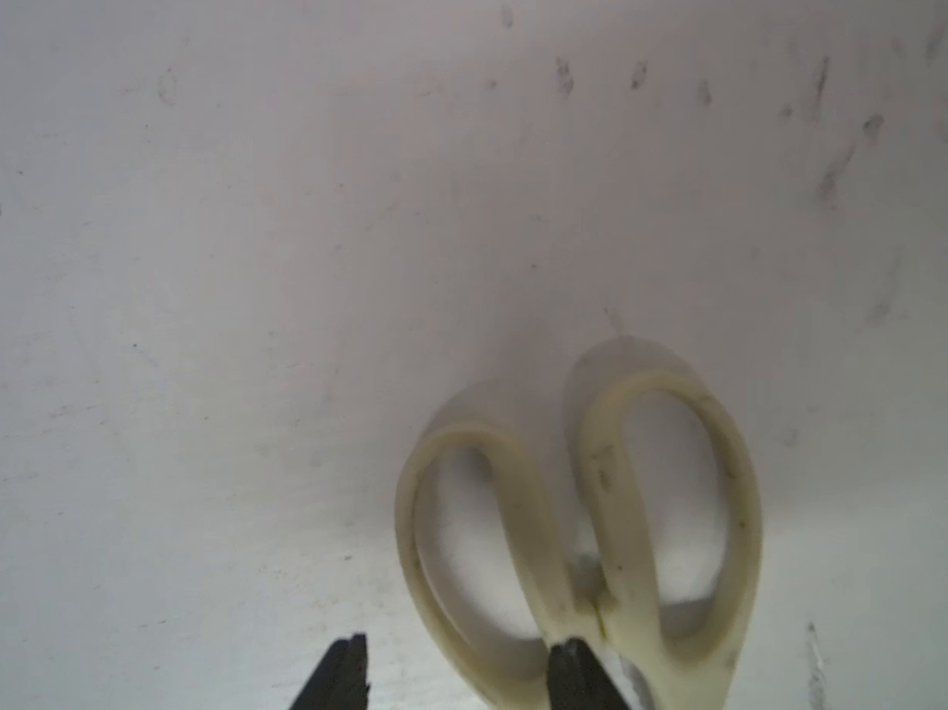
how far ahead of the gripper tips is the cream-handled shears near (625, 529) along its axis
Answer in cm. 2.6 cm forward.
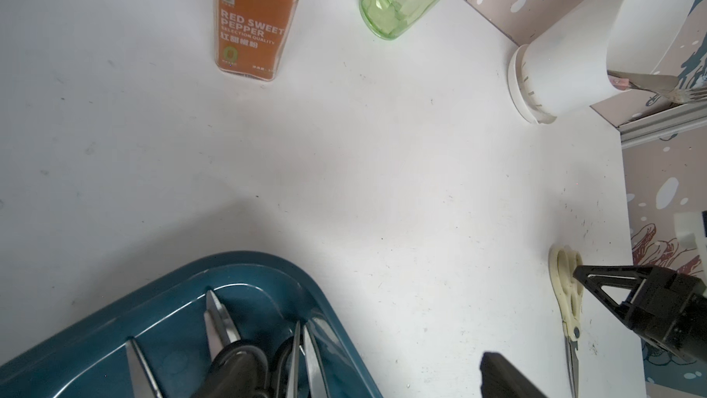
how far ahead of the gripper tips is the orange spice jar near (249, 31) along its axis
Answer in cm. 13.2 cm forward.
